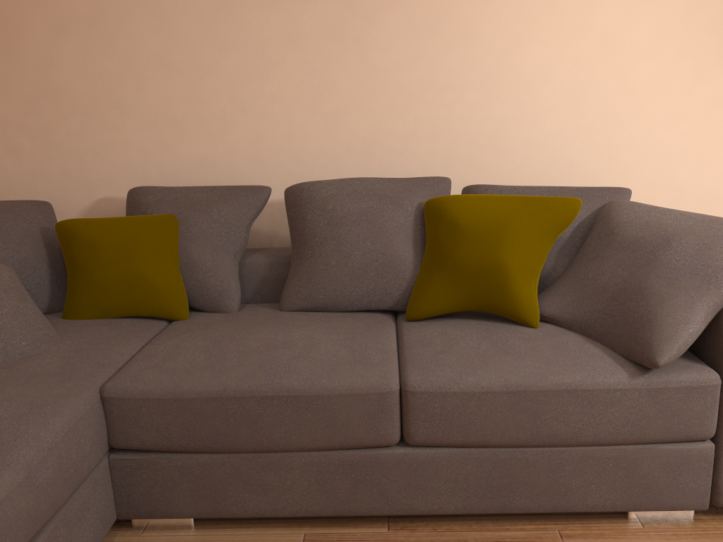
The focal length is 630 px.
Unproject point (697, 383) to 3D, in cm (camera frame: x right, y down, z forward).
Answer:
(107, 36, 198)

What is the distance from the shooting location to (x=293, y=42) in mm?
3160

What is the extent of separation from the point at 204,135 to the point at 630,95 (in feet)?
7.20

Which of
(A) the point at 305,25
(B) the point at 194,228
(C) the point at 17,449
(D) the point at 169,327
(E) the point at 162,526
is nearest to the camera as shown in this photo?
(C) the point at 17,449

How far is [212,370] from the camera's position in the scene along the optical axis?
2126 millimetres

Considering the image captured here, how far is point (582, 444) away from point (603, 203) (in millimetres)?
1051

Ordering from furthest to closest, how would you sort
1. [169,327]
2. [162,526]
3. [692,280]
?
[169,327], [162,526], [692,280]

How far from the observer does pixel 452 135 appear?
324cm

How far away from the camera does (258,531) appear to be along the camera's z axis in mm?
2166

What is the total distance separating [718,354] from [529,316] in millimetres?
624

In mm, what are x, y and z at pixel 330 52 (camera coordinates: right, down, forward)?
(-155, -1104, 3164)

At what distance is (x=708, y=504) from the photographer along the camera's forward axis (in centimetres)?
209

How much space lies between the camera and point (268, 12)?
313 centimetres

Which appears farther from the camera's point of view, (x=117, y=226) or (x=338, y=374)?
(x=117, y=226)

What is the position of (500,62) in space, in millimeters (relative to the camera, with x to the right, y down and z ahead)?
(698, -1050, 3150)

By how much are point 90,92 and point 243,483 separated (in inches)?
88.1

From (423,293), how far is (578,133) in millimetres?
1351

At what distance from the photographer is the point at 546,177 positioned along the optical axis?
3277 mm

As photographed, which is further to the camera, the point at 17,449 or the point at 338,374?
the point at 338,374

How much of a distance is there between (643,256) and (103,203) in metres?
2.69

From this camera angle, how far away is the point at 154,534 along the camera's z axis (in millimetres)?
2175

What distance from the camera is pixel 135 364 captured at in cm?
223

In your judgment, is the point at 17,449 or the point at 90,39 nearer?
the point at 17,449
